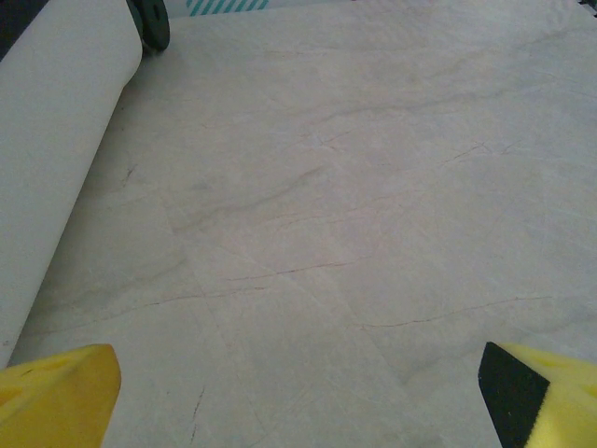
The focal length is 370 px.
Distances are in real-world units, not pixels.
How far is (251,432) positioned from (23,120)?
16.3cm

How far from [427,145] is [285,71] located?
0.136 meters

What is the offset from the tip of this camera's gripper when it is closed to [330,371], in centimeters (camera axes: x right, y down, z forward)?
(1.4, 2.5, 5.9)

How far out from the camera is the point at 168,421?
14.5 centimetres

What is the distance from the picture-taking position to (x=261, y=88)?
0.937 ft

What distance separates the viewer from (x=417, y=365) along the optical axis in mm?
149

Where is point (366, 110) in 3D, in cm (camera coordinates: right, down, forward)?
(5.1, -8.1, 25.7)

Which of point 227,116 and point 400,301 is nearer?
point 400,301

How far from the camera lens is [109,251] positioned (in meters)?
0.200

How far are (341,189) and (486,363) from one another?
13.5 cm

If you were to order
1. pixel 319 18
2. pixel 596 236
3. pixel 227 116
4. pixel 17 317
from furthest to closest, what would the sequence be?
pixel 319 18 > pixel 227 116 > pixel 596 236 > pixel 17 317

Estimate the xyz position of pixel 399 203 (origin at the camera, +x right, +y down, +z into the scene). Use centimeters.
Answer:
(5.9, -1.2, 20.3)

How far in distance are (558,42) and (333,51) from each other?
179 mm

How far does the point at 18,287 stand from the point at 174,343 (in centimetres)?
7.0

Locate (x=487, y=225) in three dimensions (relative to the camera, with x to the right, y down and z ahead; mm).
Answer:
(100, 0, 189)

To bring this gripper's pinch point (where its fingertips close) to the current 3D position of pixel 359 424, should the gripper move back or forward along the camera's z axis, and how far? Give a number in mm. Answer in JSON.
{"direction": "forward", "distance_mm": 46}

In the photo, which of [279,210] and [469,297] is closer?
[469,297]

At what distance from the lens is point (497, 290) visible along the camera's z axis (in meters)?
0.166

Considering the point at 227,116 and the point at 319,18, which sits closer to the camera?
the point at 227,116

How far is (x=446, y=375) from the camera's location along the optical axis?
14.6 centimetres

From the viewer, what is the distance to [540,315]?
15.8 cm

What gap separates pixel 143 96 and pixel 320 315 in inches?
9.24

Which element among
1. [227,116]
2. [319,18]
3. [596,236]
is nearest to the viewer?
[596,236]

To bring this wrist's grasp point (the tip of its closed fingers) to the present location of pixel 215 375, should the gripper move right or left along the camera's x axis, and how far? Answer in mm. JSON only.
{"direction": "left", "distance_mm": 35}

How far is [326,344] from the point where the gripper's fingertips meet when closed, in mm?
69

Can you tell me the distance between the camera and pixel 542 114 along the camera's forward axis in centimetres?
23.8

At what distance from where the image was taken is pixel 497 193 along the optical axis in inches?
7.92
